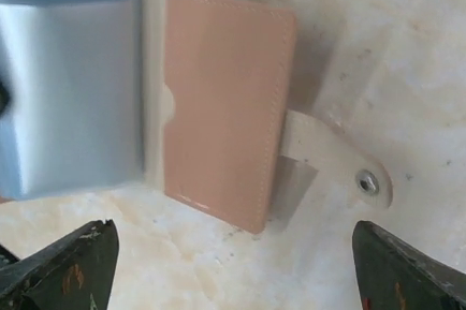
would 10 cm of forward travel leave the gripper short of the pale blue-grey inner block at (67, 98)
no

Where does the pale blue-grey inner block at (67, 98) sit laterally compared with the fingertips? Answer in a sentence.
The left/right displacement of the pale blue-grey inner block at (67, 98) relative to the tool tip is 6.9 cm to the left.

